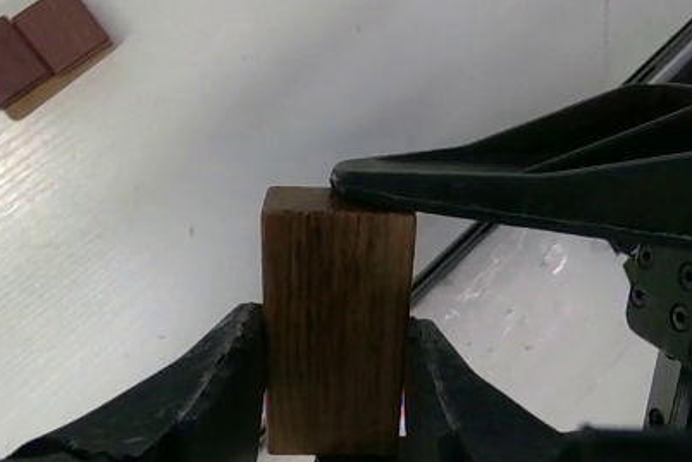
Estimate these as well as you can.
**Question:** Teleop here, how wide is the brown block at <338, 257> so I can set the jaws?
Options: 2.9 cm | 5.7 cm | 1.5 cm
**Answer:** 2.9 cm

